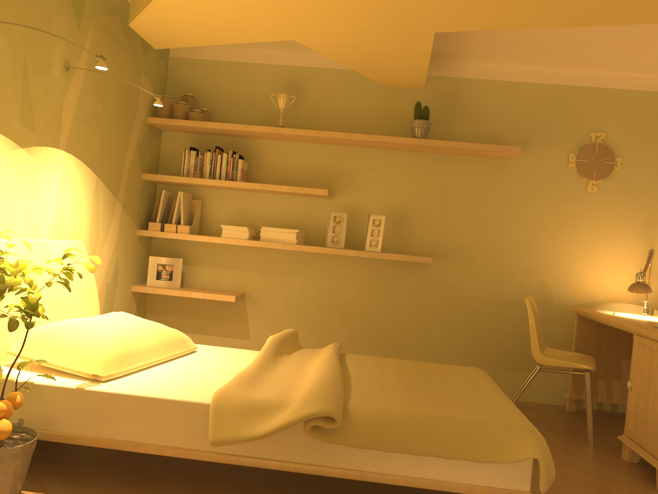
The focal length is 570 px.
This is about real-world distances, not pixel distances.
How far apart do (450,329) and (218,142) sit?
2219 millimetres

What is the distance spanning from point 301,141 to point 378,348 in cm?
163

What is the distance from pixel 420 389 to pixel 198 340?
2.35 metres

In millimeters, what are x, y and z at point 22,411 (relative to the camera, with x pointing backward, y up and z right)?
(-2166, -620, -1157)

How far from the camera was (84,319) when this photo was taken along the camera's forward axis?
256 cm

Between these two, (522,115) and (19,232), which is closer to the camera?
(19,232)

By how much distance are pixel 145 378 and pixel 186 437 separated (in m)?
0.37

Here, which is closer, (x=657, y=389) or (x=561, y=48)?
(x=657, y=389)

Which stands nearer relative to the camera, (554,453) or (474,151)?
(554,453)

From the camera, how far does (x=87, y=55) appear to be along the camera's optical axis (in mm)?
3187

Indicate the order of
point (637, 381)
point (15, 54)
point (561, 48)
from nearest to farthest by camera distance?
1. point (15, 54)
2. point (637, 381)
3. point (561, 48)

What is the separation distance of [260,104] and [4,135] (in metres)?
2.07

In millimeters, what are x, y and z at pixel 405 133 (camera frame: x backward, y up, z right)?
(-4226, 836, 562)

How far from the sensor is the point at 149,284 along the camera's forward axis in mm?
4127

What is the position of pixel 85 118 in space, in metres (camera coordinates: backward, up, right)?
(-3.23, 0.72, -1.37)

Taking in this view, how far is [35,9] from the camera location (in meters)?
2.69

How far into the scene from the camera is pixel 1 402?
6.14 feet

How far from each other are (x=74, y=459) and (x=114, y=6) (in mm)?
2559

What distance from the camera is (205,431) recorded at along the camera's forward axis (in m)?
2.11

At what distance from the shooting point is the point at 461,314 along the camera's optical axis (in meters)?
4.20

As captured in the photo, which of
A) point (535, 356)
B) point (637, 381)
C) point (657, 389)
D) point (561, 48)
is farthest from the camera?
point (561, 48)

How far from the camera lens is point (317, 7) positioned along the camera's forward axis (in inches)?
111

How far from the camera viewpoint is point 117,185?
3.70 m
